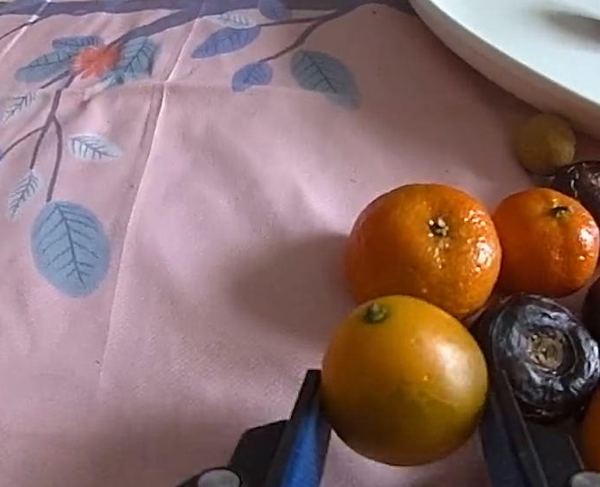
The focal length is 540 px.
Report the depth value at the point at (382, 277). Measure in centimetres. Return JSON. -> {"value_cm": 14.1}
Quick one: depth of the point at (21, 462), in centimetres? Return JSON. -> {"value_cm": 12.9}
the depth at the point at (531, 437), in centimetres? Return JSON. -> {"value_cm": 8.3}
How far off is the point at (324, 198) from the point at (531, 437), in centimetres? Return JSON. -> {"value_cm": 12.0}
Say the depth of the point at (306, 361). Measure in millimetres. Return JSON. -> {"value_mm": 152}
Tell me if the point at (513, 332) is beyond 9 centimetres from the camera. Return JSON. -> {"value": true}
